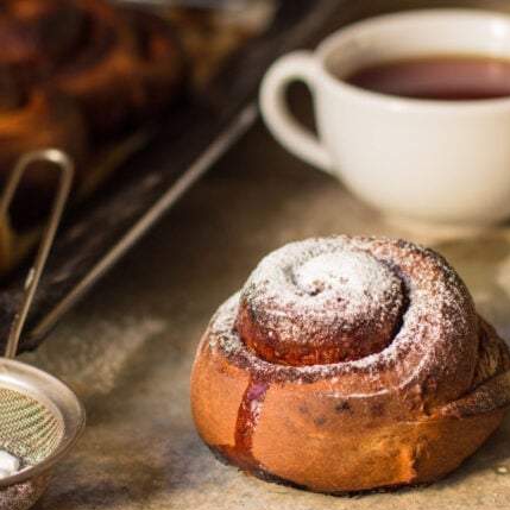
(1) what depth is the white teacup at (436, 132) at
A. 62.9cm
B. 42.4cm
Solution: A.
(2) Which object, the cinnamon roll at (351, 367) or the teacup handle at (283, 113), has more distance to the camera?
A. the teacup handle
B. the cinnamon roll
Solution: A.
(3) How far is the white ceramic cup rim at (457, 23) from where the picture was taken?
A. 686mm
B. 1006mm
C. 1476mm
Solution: A.
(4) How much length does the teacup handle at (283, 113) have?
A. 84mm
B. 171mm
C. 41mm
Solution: C.
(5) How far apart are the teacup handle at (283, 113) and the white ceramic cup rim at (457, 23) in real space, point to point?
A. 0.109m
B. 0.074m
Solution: B.
